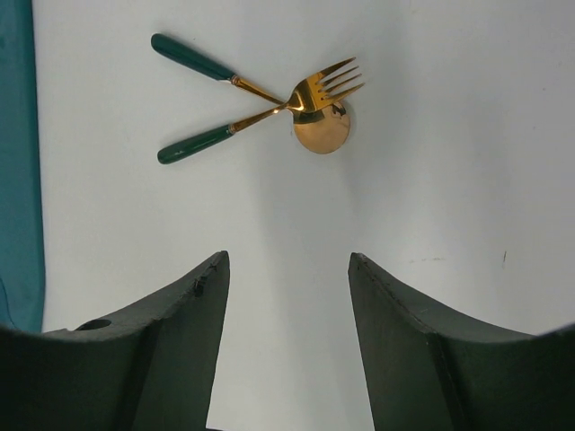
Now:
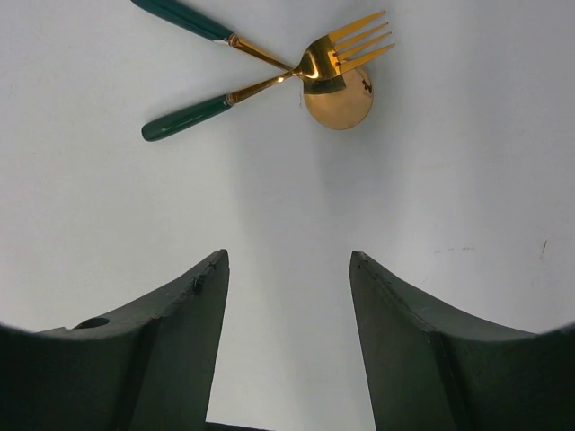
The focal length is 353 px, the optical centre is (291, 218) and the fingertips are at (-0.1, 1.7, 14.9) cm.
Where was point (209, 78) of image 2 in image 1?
[215, 111]
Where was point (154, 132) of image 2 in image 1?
[168, 155]
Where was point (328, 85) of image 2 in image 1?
[312, 117]
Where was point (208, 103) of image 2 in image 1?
[214, 132]
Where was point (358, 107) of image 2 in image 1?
[337, 135]
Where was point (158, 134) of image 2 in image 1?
[172, 157]
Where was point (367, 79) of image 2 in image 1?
[344, 112]
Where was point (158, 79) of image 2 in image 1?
[173, 112]
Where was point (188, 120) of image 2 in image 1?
[197, 146]
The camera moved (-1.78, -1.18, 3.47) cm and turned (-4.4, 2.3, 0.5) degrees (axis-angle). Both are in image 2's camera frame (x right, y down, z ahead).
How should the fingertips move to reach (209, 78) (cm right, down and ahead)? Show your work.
Match in image 1: (215, 111)
Lens distortion: small
Without the rotation = (215, 111) rotated by (4.4, -2.3, -0.5) degrees = (197, 80)
Shift in x = 197 - 209 = -12 px
Pixels from centre = 197 - 291 = -94 px
Depth = (focal length * move right - pixels from centre * move ahead) / shift = (353 * (-1.78) - (-94) * 3.47) / (-12) = (-628.34 - (-326.18)) / (-12) = -302.16 / (-12) = 25.2 cm
Right of the camera = (x - centre x) * depth / focal length = (209 - 291) * 25.2 / 353 = -5.9 cm
Down from the camera = (y - centre y) * depth / focal length = (78 - 218) * 25.2 / 353 = -10.0 cm
Offset = (right, down, depth) - fingertips = (-5.9, -10.0, 25.2) - (-0.1, 1.7, 14.9) = (-5.8, -11.7, 10.3) cm
Between the fingers? no
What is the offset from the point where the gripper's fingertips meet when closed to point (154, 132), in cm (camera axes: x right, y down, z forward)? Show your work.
Match in image 1: (168, 155)
Lens distortion: small
Without the rotation = (168, 155) rotated by (4.4, -2.3, -0.5) degrees = (149, 127)
Shift in x = 149 - 154 = -5 px, too small to triangulate
Estimated depth ≈ 26.6 cm
Right of the camera ≈ -10.5 cm
Down from the camera ≈ -6.5 cm
Offset = (right, down, depth) - fingertips = (-10.5, -6.5, 26.6) - (-0.1, 1.7, 14.9) = (-10.4, -8.2, 11.7) cm
Between the fingers? no
